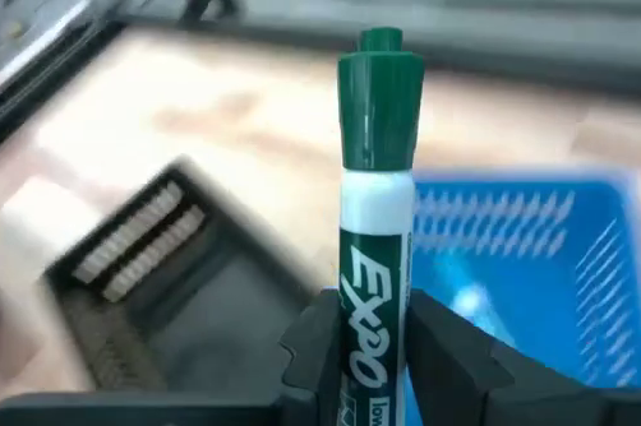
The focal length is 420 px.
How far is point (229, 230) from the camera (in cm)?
29.1
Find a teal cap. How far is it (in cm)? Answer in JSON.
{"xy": [379, 70], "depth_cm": 7.8}
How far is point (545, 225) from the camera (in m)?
0.211
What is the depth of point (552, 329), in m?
0.203
